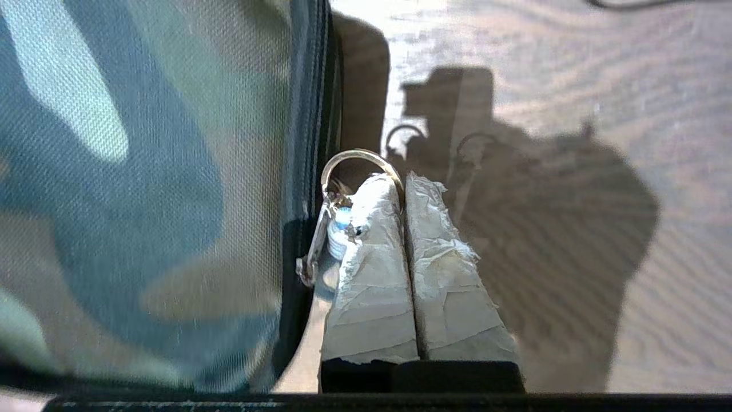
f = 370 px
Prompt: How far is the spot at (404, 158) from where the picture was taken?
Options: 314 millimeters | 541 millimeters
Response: 314 millimeters

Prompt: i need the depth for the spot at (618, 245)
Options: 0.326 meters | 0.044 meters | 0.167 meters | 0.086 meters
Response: 0.326 meters

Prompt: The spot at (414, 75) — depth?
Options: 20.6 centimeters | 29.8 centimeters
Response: 29.8 centimeters

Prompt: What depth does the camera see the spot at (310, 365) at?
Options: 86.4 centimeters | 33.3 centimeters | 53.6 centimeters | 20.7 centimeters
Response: 33.3 centimeters

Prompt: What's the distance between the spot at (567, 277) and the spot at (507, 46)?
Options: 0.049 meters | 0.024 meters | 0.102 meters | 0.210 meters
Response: 0.210 meters

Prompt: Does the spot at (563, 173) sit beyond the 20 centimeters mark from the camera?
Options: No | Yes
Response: Yes

